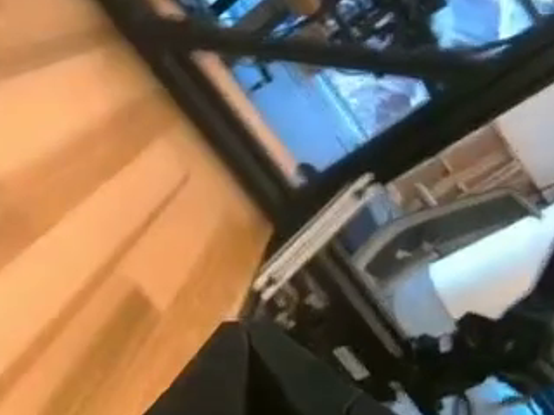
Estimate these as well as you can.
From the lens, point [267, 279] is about 47.7 cm away.
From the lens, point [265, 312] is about 47.9 cm away.
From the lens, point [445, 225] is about 200.1 cm away.
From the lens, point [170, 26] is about 51.7 cm away.
